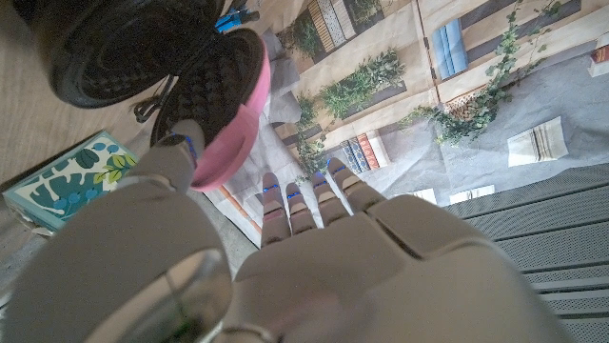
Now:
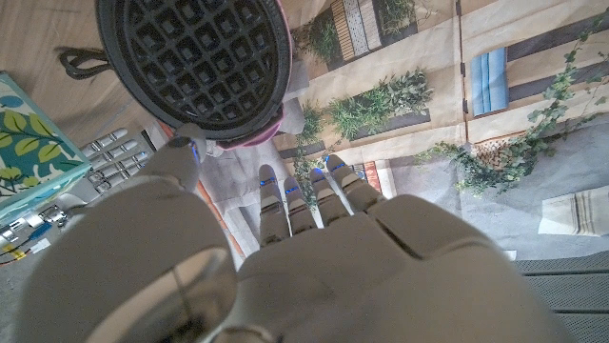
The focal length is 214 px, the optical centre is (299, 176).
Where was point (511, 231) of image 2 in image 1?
[487, 169]
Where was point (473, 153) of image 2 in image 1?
[446, 111]
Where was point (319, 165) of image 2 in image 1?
[319, 148]
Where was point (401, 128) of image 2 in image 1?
[383, 100]
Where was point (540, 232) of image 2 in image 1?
[510, 166]
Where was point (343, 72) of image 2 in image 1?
[327, 63]
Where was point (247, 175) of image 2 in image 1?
[258, 166]
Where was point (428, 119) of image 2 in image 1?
[405, 89]
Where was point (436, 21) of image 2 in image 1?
[398, 6]
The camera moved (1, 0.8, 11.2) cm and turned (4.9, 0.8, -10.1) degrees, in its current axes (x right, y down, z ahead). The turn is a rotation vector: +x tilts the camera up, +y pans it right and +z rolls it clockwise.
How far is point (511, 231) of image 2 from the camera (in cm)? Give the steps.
Match in image 1: (487, 169)
Lens distortion: small
Corrected for the turn = (487, 169) rotated by (-4.9, -0.8, 10.1) degrees = (480, 220)
Shift in x = 480 - 511 = -31 px
Pixels from centre = 480 - 299 = 181 px
Depth = (focal length * move right - pixels from centre * move ahead) / shift = (214 * 1 - 181 * 11.2) / (-31) = (214 - 2027.2) / (-31) = -1813.2 / (-31) = 58.5 cm
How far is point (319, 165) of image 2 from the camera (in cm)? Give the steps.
Match in image 1: (319, 148)
Lens distortion: small
Corrected for the turn = (319, 148) rotated by (-4.9, -0.8, 10.1) degrees = (319, 170)
Shift in y = 170 - 165 = 5 px, too small to triangulate
Depth by eye ≈ 68.0 cm
